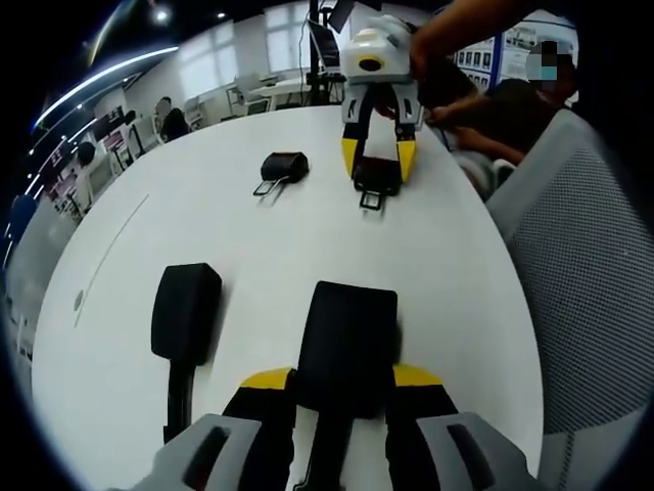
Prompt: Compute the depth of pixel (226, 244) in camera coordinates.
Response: 187 millimeters.

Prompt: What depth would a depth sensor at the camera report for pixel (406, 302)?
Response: 146 millimeters.

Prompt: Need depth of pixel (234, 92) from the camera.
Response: 2985 millimeters.

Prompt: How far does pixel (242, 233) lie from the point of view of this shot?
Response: 195 millimeters.

